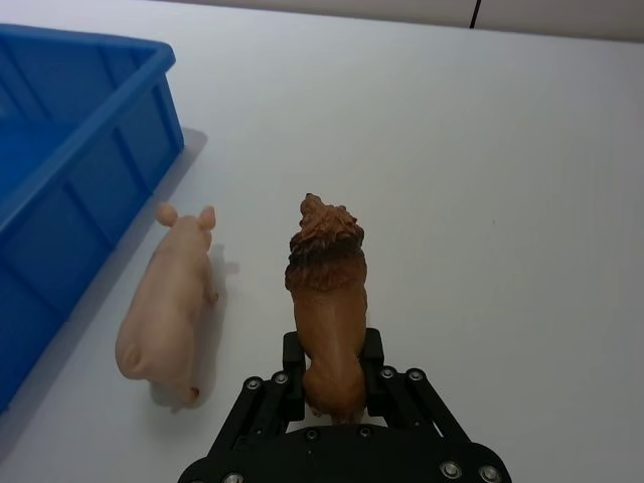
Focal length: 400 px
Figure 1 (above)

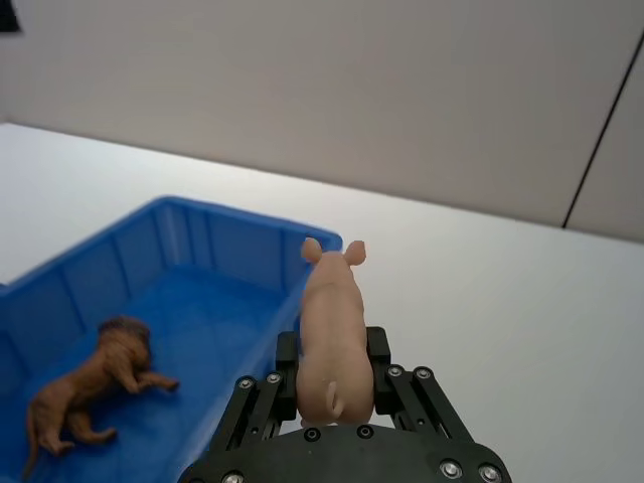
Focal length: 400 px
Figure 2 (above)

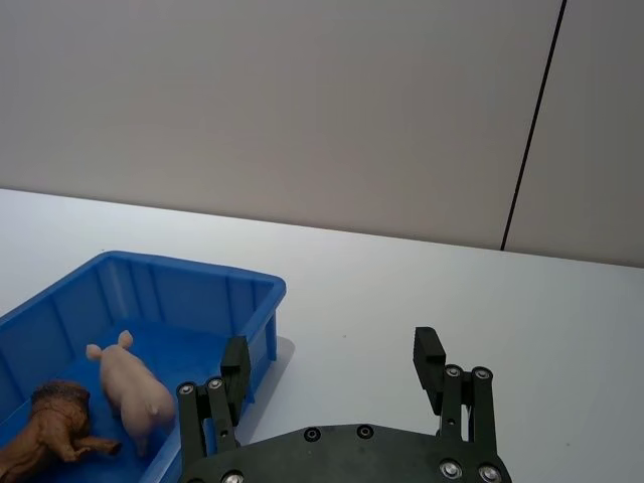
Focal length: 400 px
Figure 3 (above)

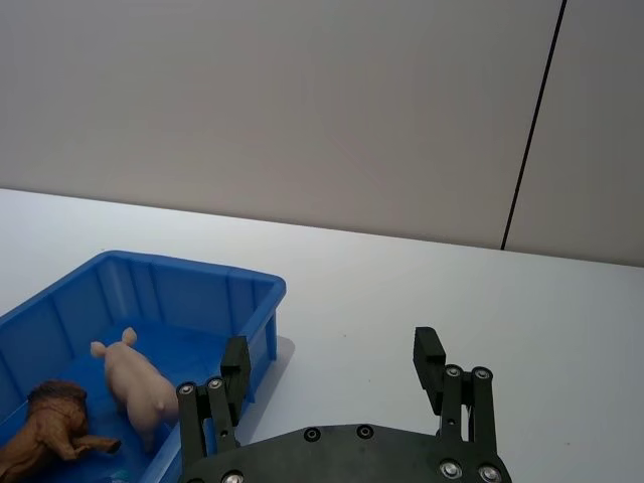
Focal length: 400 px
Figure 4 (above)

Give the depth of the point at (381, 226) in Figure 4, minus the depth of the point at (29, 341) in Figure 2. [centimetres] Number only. 28.8
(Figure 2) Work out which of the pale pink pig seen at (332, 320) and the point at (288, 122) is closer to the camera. pale pink pig seen at (332, 320)
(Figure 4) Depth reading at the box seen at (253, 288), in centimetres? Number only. 32.9
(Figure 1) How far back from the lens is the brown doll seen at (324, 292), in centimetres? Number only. 15.3
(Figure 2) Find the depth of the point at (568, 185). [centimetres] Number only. 46.0
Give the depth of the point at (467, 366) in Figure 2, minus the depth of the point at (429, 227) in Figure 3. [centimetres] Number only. -23.3
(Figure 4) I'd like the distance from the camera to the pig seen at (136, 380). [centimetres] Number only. 25.2
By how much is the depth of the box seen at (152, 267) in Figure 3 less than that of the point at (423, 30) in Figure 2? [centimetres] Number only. 8.7
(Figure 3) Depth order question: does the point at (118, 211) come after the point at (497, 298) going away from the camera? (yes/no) Yes.
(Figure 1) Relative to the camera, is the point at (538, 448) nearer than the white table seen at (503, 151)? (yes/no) Yes.
